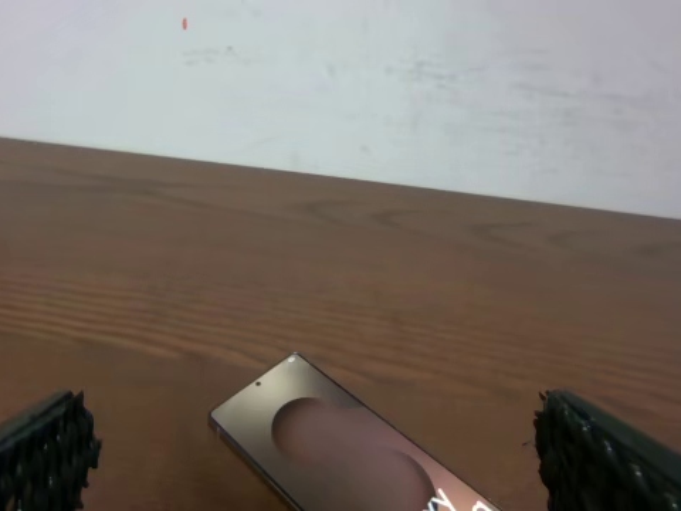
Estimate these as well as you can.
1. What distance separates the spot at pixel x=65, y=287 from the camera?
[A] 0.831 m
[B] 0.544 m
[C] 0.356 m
[C] 0.356 m
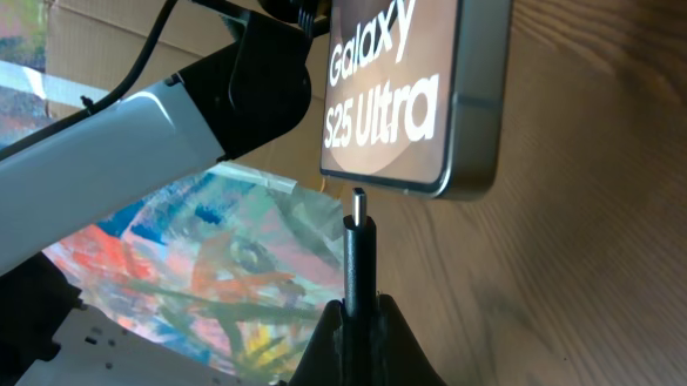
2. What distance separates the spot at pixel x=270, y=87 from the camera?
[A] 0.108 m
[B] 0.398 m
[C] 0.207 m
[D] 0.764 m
[C] 0.207 m
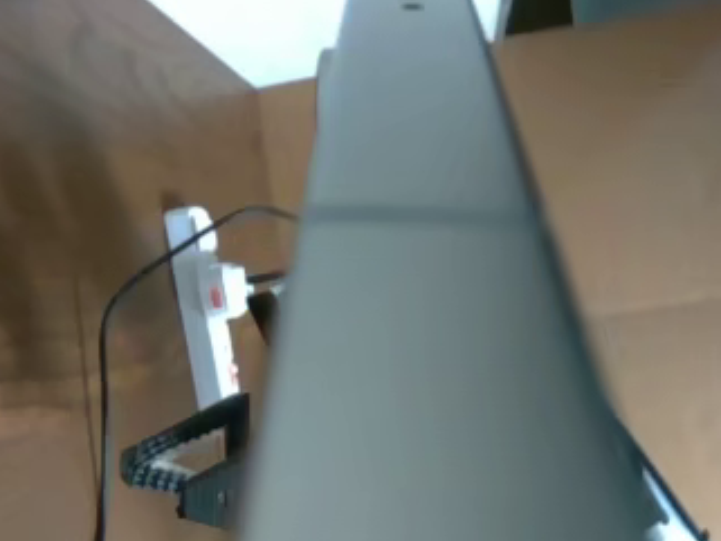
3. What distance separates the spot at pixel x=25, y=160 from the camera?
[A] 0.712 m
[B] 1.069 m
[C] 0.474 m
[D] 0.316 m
[C] 0.474 m
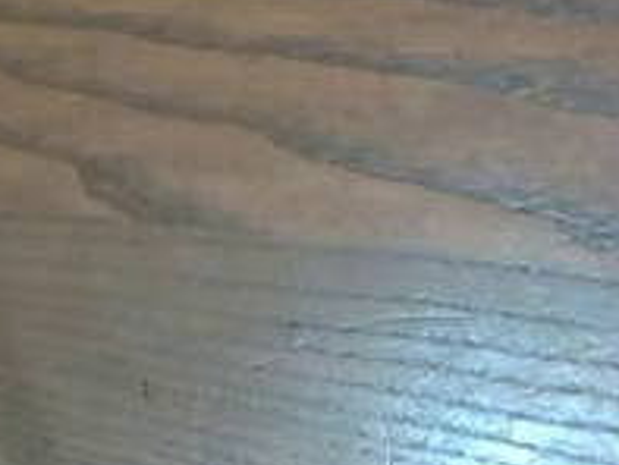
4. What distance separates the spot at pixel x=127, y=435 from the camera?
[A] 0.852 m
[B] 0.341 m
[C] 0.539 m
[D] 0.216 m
[D] 0.216 m
